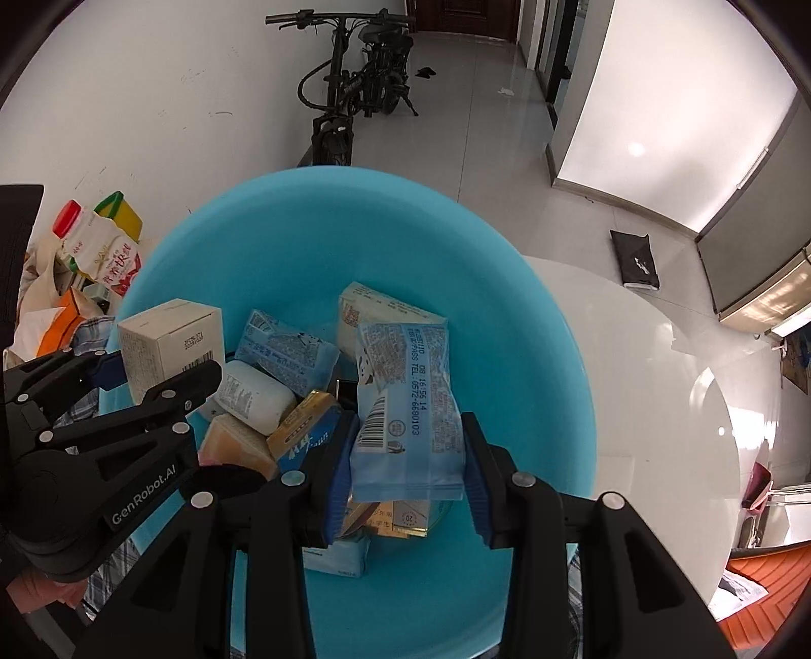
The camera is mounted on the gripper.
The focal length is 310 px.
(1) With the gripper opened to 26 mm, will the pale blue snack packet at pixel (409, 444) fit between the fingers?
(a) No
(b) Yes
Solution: (a) No
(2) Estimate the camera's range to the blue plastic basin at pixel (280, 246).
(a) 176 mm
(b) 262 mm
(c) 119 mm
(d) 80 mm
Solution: (a) 176 mm
